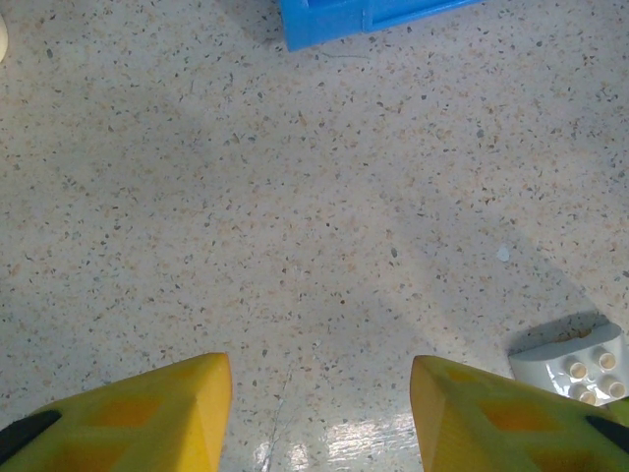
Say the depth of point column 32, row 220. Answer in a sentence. The image puts point column 32, row 220 at a depth of 22.3 centimeters.
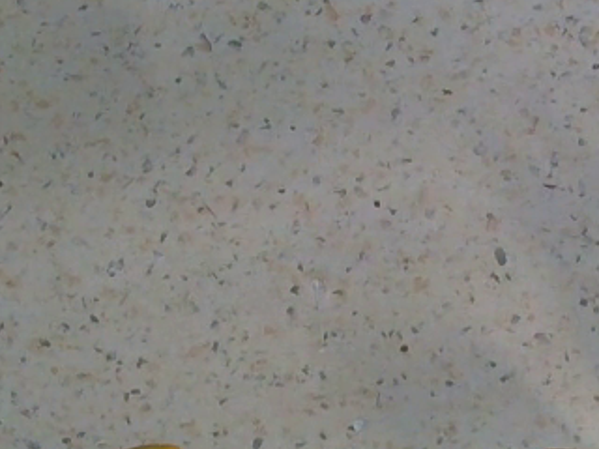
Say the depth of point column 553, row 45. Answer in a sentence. The image puts point column 553, row 45 at a depth of 22.2 centimeters.
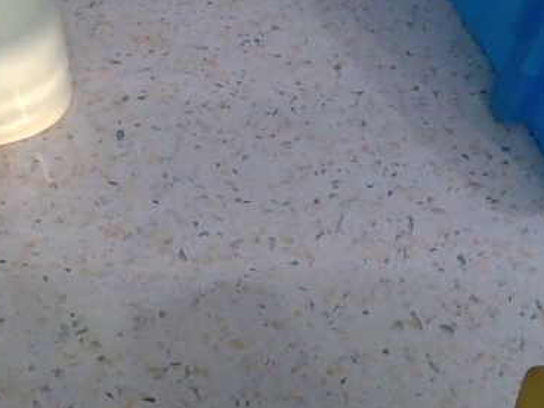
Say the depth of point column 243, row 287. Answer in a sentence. The image puts point column 243, row 287 at a depth of 17.9 centimeters.
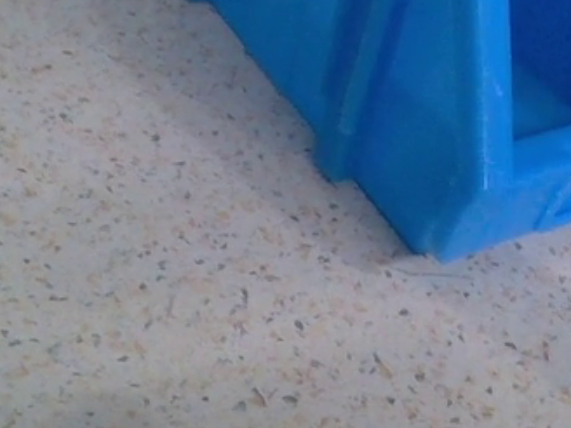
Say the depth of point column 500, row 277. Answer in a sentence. The image puts point column 500, row 277 at a depth of 24.2 centimeters.
